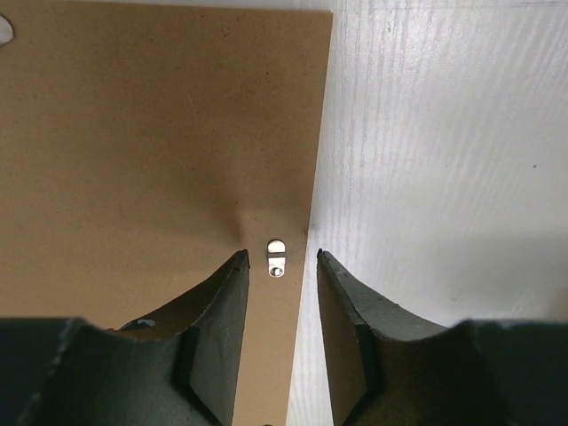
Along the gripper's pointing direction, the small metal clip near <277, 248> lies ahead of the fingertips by 0.9 centimetres.
